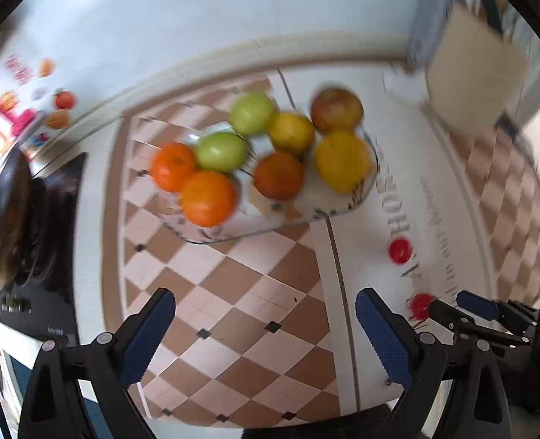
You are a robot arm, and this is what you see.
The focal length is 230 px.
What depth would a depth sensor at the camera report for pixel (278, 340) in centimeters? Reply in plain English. 22.8 cm, roughly.
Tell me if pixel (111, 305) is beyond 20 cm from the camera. Yes
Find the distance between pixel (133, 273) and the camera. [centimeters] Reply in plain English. It's roughly 26.9 cm from the lens.
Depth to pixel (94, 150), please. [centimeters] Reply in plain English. The camera is 35.8 cm from pixel (94, 150).
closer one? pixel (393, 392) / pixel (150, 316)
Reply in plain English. Pixel (150, 316) sits closer.
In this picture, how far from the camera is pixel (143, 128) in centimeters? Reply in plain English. Around 34.7 cm.
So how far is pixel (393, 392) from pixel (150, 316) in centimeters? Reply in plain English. Close to 28.3 cm.
